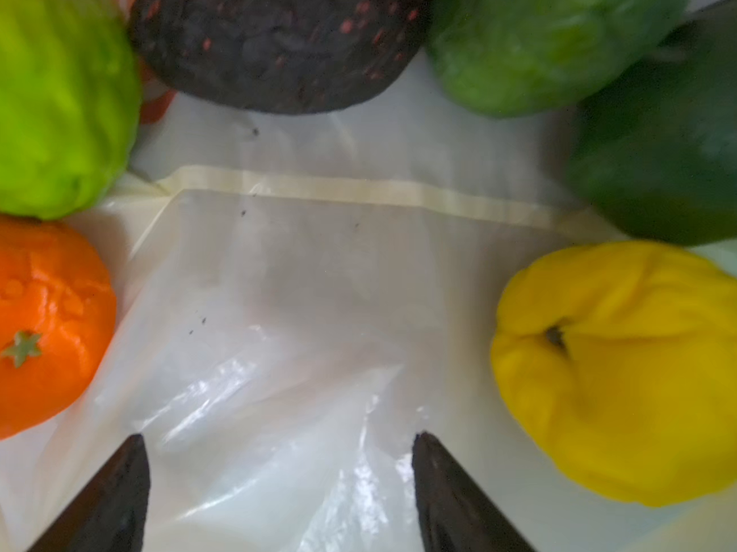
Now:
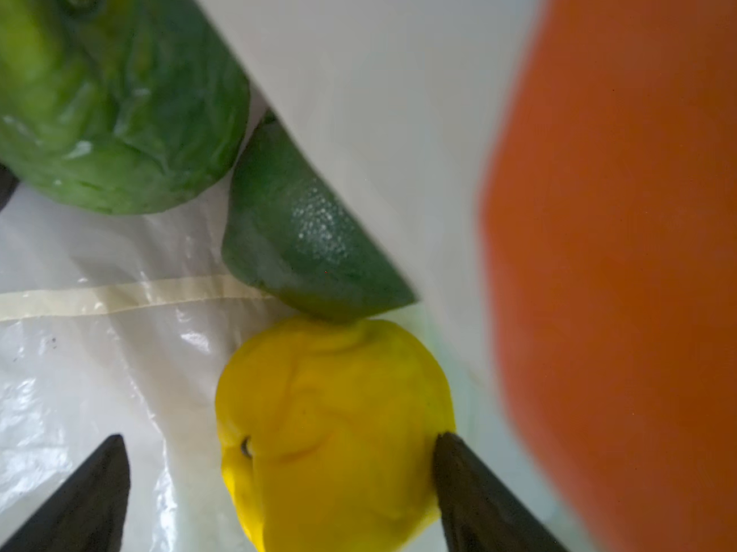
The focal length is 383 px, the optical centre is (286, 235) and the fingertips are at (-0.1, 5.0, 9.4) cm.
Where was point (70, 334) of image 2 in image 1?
[374, 222]
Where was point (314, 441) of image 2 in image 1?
[679, 330]
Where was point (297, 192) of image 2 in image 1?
[725, 91]
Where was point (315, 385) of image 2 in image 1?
[680, 284]
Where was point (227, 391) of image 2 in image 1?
[529, 288]
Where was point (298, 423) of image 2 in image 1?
[654, 310]
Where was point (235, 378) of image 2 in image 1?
[548, 275]
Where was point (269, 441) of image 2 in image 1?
[616, 322]
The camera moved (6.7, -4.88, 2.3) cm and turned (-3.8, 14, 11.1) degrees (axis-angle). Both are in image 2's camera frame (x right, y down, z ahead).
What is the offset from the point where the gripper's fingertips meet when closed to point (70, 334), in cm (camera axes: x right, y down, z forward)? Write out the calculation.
Match in image 1: (374, 222)
Lens distortion: small
With the camera's turn undone = (374, 222) rotated by (3.8, -14, -11.1) degrees = (273, 190)
Parallax in x = 273 - 70 = 203 px
Pixels from centre = 273 - 286 = -13 px
Depth = (focal length * move right - pixels from centre * move ahead) / parallax = (383 * 6.7 - (-13) * 2.3) / 203 = (2566.1 - (-29.9)) / 203 = 2596 / 203 = 12.8 cm
Right of the camera ~ -7.3 cm
Down from the camera ~ 3.1 cm
From the fingertips = (right, down, depth) - fingertips = (-7.3, 3.1, 12.8) - (-0.1, 5.0, 9.4) = (-7.2, -1.9, 3.4) cm
Between the fingers? no
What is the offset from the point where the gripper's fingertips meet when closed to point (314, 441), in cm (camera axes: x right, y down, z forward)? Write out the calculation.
Match in image 1: (679, 330)
Lens distortion: small
With the camera's turn undone = (679, 330) rotated by (3.8, -14, -11.1) degrees = (527, 234)
Parallax in x = 527 - 314 = 213 px
Pixels from centre = 527 - 286 = 241 px
Depth = (focal length * move right - pixels from centre * move ahead) / parallax = (383 * 6.7 - 241 * 2.3) / 213 = (2566.1 - 554.3) / 213 = 2011.8 / 213 = 9.4 cm
Right of the camera ~ 0.7 cm
Down from the camera ~ 4.8 cm
From the fingertips = (right, down, depth) - fingertips = (0.7, 4.8, 9.4) - (-0.1, 5.0, 9.4) = (0.8, -0.2, 0.0) cm
Between the fingers? yes
